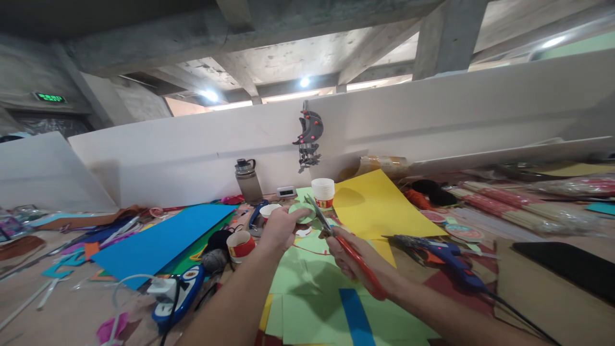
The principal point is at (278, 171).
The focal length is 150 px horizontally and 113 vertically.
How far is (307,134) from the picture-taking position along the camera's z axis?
18.73 inches

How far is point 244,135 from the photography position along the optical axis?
0.615 metres

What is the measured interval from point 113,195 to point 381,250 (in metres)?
1.071

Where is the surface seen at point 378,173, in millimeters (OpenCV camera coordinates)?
(319, 7, 483)

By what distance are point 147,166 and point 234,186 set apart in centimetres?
40.0

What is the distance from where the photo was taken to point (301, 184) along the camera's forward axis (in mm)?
684

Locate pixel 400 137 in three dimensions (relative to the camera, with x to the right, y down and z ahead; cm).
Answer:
(45.4, -16.6, 56.2)

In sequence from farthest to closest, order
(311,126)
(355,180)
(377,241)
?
1. (355,180)
2. (311,126)
3. (377,241)

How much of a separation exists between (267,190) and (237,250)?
14.83 inches

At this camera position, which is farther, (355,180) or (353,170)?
(353,170)

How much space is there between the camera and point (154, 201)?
71.1cm

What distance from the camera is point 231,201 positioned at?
0.665 metres

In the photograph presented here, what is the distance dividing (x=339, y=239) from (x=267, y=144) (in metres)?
0.499

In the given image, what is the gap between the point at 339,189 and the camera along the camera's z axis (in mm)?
554

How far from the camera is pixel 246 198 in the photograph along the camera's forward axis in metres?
0.657

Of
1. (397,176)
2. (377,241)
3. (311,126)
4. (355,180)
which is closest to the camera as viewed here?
(377,241)

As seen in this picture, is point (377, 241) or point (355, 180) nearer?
point (377, 241)

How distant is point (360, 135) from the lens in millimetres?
548

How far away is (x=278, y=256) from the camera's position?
0.818 ft

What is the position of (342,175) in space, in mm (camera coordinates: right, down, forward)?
(282, 24, 660)

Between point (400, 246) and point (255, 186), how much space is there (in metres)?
0.500

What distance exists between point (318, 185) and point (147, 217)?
73.2cm
